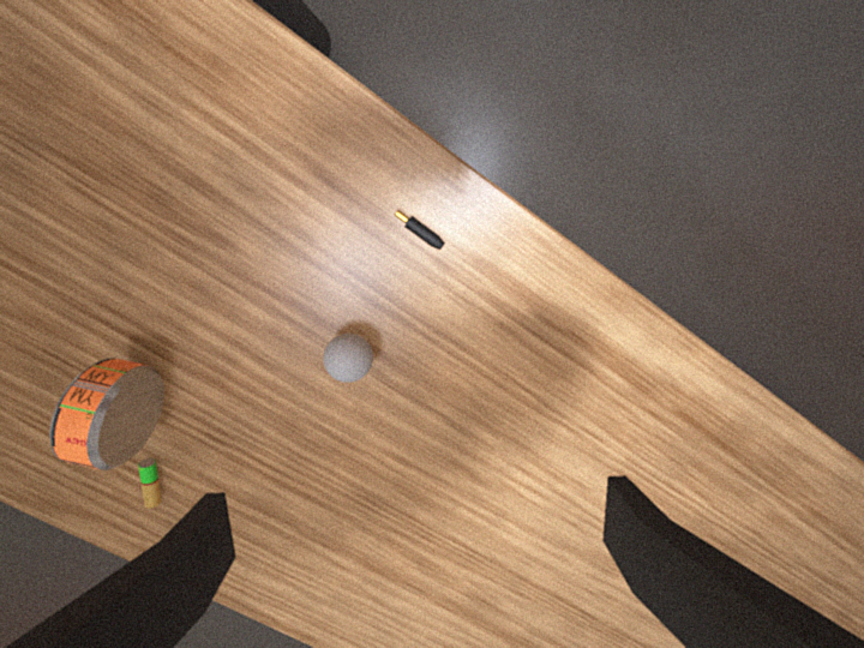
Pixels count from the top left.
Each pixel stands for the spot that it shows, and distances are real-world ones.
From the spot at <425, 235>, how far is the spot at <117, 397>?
approximately 261 millimeters
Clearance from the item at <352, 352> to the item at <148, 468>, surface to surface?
approximately 215 millimeters
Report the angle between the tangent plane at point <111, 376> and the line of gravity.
approximately 12°
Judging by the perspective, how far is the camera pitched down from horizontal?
approximately 69°
